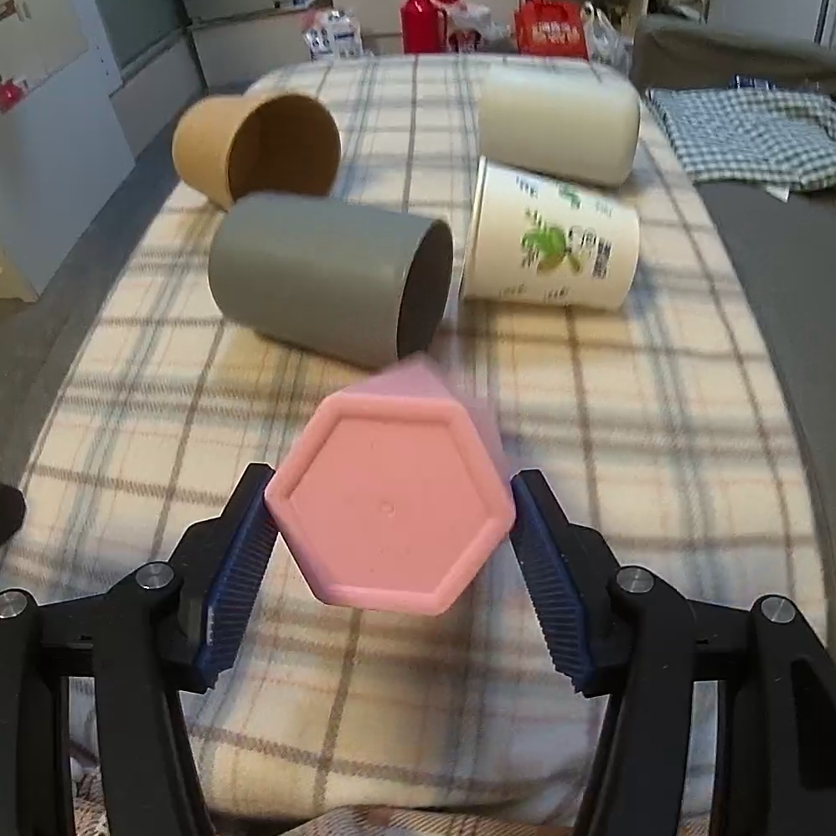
If the camera turned toward the checked cloth at (653, 418) and badly overshot, from which edge of the view would the checked cloth at (653, 418) leave, left or right?
Answer: left
Assuming grippers parked at each side edge of the image and the closer one picks things up, will the right gripper pick up the checked cloth at (653, 418)?
Answer: yes
If the camera focused exactly on the brown paper cup at (286, 153), would the pink hexagonal cup at (388, 501) be blurred because it lies in front of the focus or behind the focus?
Answer: in front of the focus
